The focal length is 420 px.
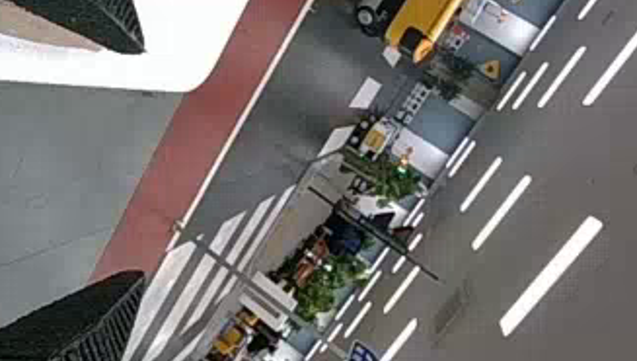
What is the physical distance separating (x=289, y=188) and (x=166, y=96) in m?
4.180

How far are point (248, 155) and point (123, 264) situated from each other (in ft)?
4.447

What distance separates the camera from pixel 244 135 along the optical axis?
3.337 metres

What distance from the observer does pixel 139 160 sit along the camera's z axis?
2.169 metres

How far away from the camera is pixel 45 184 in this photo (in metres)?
1.673

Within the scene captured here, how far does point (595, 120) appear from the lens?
16.299 ft

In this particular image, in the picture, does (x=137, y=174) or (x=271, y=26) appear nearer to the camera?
(x=137, y=174)

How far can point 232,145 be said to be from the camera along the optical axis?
324.8cm

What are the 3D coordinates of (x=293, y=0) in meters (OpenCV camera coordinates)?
(-0.165, -1.158, 2.671)

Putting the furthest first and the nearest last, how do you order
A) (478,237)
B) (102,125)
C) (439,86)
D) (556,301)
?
1. (439,86)
2. (478,237)
3. (556,301)
4. (102,125)

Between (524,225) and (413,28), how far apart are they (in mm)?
2736

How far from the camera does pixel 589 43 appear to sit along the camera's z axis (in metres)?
7.314

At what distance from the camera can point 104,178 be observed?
6.547 feet

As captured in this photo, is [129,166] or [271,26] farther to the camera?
[271,26]

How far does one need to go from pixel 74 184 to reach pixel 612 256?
3.432 m

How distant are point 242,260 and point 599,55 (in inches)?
246.71

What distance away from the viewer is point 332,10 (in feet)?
11.032

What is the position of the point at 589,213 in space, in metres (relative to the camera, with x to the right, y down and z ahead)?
(2.381, 0.289, 3.750)

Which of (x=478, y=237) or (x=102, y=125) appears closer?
(x=102, y=125)

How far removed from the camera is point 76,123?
161.0 cm

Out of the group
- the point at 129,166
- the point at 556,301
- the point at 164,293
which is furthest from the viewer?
the point at 164,293

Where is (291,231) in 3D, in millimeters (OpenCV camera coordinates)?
(-586, 1066, 9051)

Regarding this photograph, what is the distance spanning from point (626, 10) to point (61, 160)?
26.673 ft
